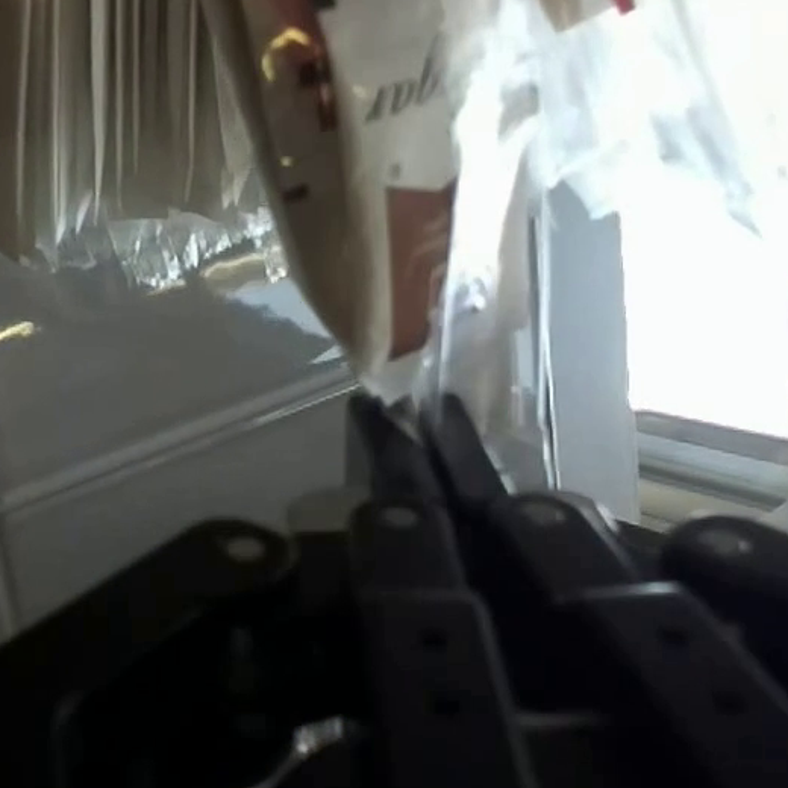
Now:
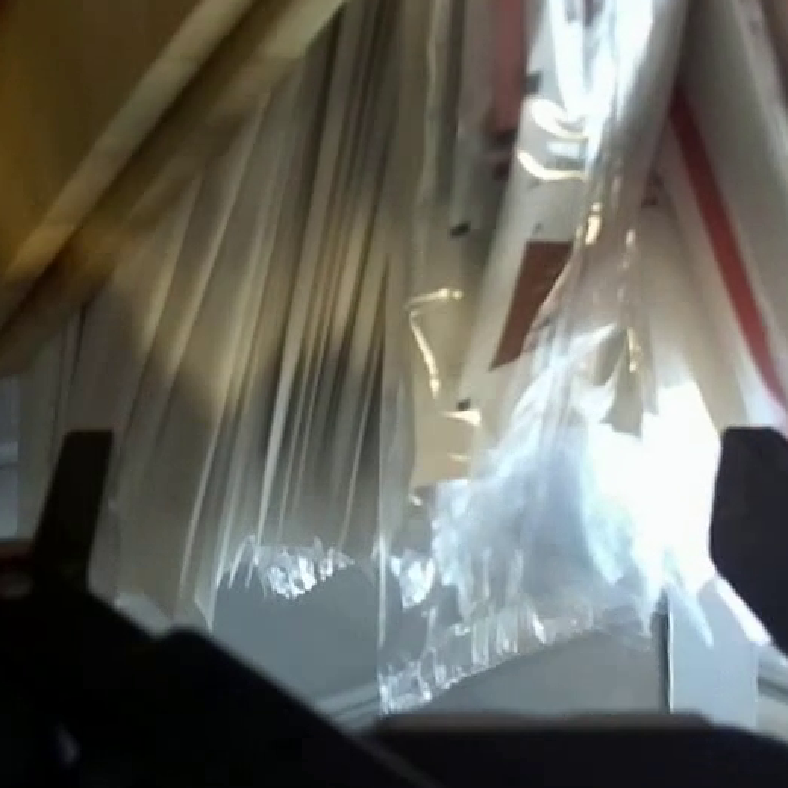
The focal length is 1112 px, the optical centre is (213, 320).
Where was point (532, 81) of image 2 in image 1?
out of view
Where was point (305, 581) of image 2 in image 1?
[168, 271]
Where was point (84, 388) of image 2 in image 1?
out of view
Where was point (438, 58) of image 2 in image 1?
out of view
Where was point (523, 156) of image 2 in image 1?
out of view
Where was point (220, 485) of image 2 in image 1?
[42, 92]
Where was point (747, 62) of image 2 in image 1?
out of view
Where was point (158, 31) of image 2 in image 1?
out of view
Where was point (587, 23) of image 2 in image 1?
out of view
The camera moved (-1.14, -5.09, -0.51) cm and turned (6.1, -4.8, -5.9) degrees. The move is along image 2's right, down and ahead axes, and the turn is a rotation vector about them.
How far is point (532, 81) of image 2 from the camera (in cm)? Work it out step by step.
Match in image 1: out of view, so can't triangulate
Depth ≈ 15.7 cm
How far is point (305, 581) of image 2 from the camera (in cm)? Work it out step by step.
Match in image 1: (168, 271)
Lens distortion: small
Corrected for the turn = (168, 271) rotated by (-6.1, 4.8, 5.9) degrees = (260, 390)
Disparity in y = 390 − 581 = -191 px
Pixels from centre = 390 − 320 = 70 px
Depth = (focal length × move down − pixels from centre × move ahead) / disparity = (1112 × (-5.09) − 70 × (-0.51)) / (-191) = (-5660.08 − (-35.7)) / (-191) = -5624.38 / (-191) = 29.4 cm
